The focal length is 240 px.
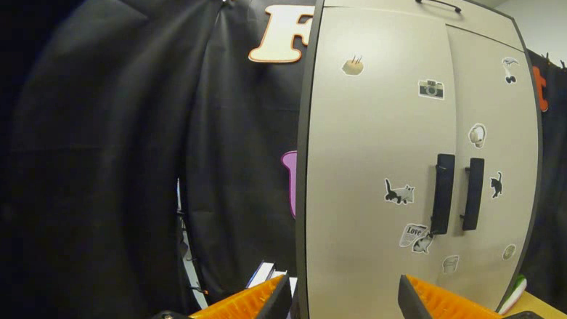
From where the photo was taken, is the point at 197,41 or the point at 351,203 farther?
the point at 197,41

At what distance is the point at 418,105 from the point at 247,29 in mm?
717

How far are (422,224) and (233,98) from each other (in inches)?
27.32

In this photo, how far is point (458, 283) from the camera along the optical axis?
30.3cm

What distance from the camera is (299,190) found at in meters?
0.37

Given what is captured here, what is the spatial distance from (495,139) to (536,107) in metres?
0.18

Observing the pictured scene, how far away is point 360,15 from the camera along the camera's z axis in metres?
0.35

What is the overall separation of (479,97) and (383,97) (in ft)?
0.65

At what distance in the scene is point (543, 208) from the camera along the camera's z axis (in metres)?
0.53

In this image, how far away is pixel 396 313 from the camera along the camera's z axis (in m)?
0.33

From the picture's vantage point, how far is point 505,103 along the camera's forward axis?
287 mm

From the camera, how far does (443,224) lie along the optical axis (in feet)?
0.96

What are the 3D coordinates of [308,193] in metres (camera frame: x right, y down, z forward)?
(0.040, 0.061, 0.364)

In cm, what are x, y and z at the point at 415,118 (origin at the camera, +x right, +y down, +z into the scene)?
(21.1, -8.1, 33.0)

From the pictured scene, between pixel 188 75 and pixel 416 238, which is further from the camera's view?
pixel 188 75

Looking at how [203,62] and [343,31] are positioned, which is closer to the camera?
[343,31]

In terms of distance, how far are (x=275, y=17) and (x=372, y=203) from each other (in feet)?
2.63

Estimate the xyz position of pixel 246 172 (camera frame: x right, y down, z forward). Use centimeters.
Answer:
(-12.4, 4.7, 76.6)

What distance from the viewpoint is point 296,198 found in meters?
0.37

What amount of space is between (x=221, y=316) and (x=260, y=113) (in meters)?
0.71

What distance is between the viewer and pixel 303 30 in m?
0.70
